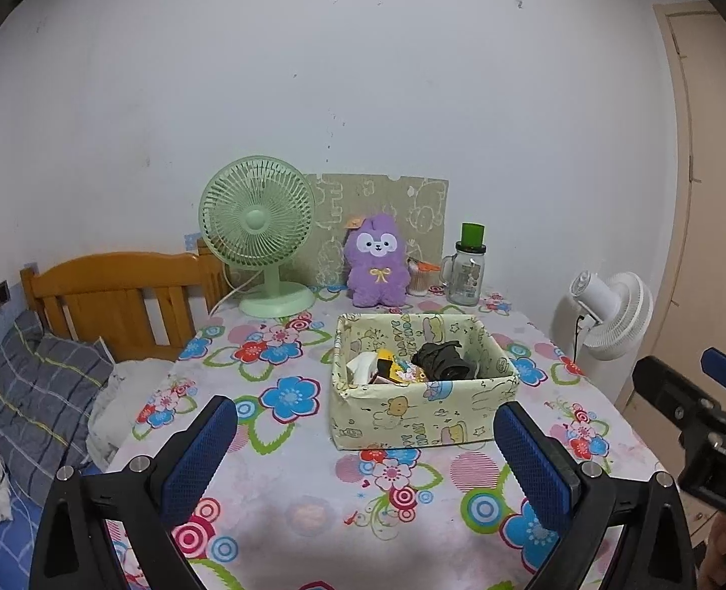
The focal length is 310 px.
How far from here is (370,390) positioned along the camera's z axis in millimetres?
269

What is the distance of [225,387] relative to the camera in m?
0.40

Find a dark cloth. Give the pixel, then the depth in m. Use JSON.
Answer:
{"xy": [443, 359], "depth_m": 0.337}

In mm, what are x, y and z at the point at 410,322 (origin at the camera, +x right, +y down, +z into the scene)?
(64, 37, 413)

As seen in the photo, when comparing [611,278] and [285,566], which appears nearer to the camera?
[285,566]

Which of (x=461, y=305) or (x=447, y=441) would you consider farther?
(x=461, y=305)

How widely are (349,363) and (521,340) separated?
1.194ft

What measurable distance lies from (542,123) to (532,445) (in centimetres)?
91.4

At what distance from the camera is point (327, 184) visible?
0.70 meters

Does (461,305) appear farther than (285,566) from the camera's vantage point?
Yes

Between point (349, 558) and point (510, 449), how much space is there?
20.6cm

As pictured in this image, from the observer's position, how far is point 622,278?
2.278ft

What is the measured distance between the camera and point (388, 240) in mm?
687

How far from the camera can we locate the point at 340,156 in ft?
2.23

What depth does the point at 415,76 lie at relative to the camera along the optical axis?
612 mm

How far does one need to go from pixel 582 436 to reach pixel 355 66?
84.8cm

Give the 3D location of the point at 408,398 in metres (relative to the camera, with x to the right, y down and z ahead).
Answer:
(0.042, 0.095, 0.273)

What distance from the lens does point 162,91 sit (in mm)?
548
